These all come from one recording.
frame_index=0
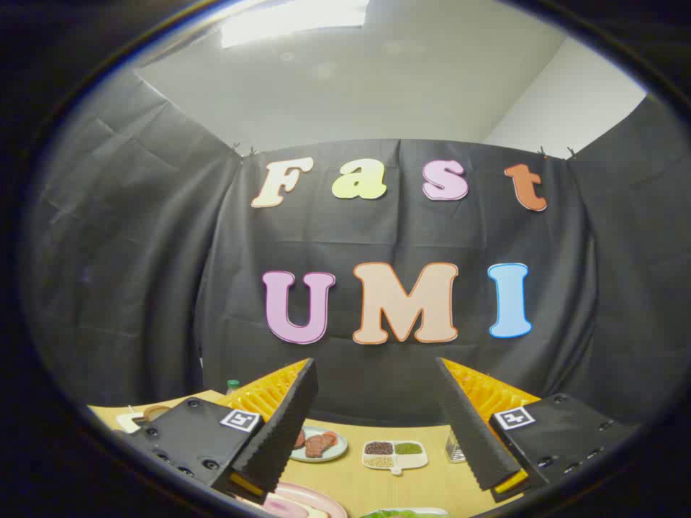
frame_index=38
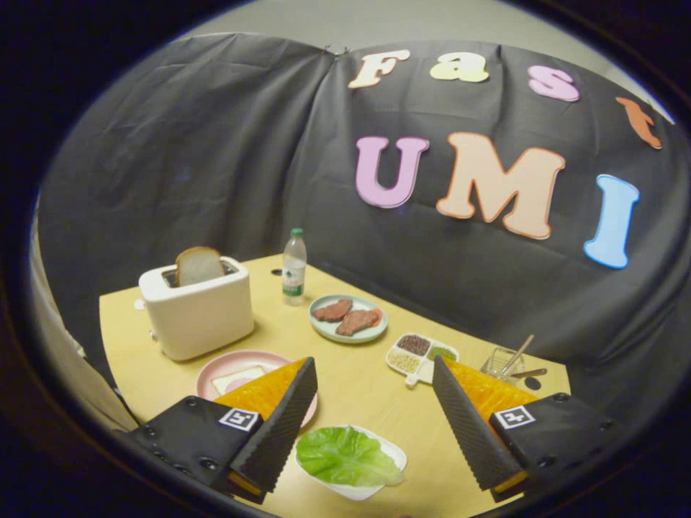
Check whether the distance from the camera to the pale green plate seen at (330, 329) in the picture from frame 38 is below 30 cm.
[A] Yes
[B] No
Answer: [B]
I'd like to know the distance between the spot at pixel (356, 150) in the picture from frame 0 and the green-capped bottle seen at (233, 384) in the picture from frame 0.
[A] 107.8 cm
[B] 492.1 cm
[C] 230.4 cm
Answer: [A]
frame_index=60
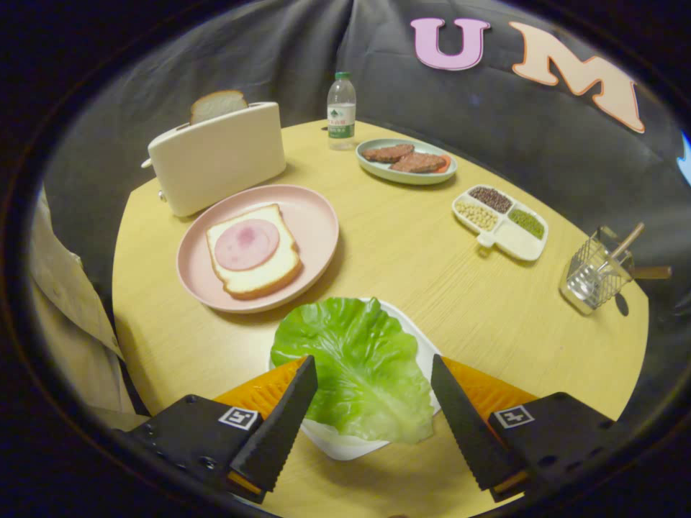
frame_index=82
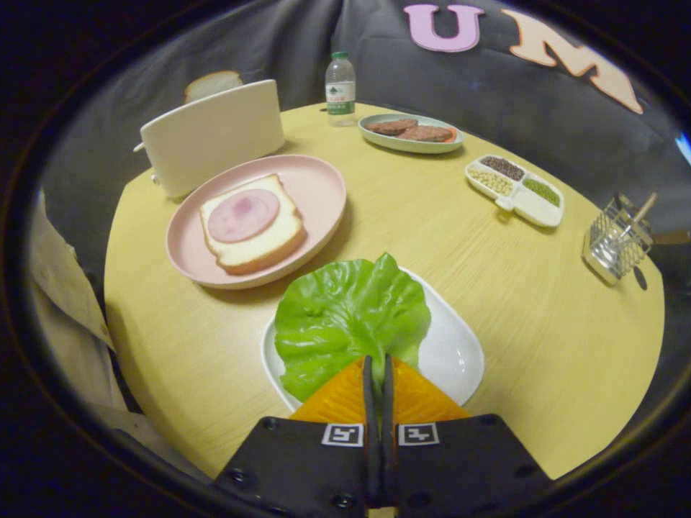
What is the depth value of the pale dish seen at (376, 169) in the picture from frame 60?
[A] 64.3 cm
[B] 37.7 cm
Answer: [B]
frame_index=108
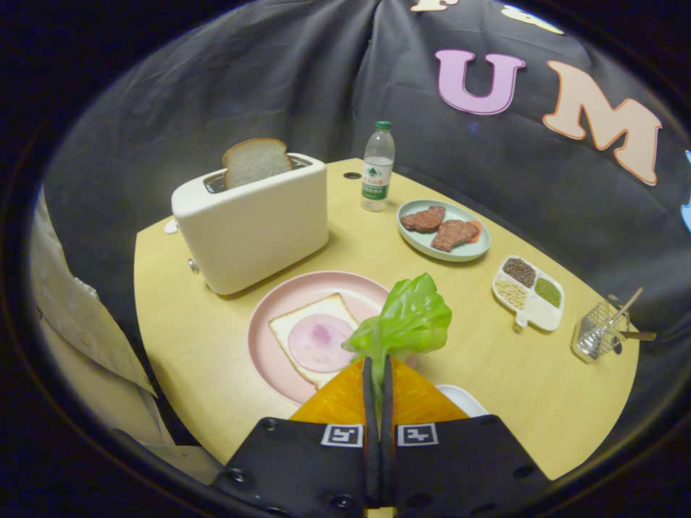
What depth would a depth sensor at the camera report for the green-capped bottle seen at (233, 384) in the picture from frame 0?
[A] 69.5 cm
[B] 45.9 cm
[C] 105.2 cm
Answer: [B]
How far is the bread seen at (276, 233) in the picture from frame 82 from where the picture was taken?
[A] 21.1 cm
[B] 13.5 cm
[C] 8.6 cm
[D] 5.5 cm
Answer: [A]
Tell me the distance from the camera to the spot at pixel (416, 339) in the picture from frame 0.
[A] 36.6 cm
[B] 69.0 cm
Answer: [B]
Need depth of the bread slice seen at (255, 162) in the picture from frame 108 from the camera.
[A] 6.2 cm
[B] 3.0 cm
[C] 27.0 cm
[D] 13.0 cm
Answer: [C]
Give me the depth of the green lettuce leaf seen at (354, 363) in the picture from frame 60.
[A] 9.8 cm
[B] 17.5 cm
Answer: [B]
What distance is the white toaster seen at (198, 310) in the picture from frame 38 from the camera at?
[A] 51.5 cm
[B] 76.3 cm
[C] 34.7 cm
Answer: [C]
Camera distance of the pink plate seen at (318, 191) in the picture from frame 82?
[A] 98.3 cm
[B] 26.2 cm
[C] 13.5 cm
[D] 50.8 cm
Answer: [B]
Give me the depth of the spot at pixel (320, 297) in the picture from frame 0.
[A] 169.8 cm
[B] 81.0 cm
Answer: [B]
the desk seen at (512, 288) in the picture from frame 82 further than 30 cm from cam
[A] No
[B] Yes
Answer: [A]
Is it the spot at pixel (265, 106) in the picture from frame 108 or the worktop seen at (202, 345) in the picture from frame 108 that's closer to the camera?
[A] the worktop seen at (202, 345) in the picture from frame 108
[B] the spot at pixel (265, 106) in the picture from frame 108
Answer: [A]
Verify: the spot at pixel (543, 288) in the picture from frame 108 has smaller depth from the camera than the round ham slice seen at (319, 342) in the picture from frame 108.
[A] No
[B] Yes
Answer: [A]
